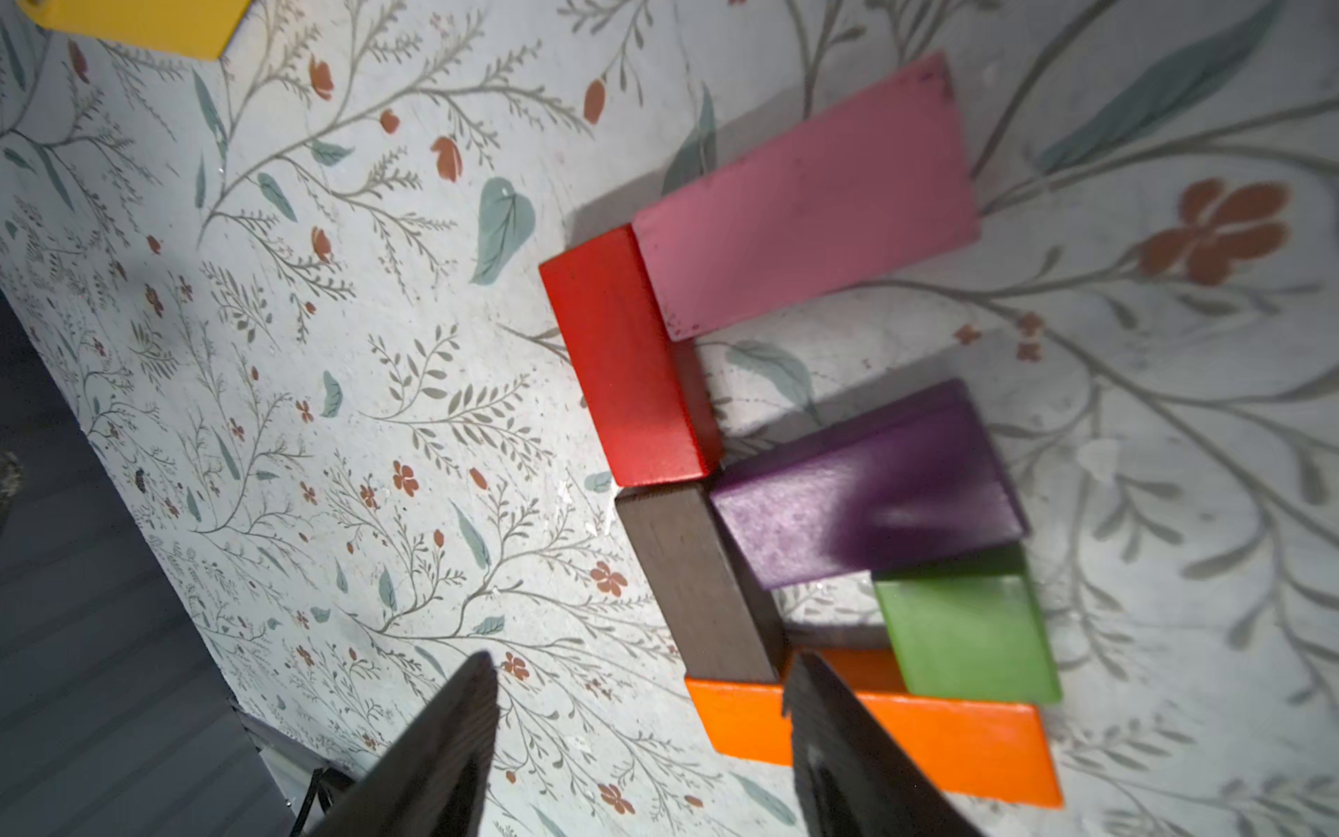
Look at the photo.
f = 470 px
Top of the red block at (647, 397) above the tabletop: 1.5 cm.
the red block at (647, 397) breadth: 3.1 cm.
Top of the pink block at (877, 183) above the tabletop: 1.6 cm.
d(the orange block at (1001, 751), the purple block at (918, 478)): 6.8 cm.
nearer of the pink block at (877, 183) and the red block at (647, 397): The pink block.
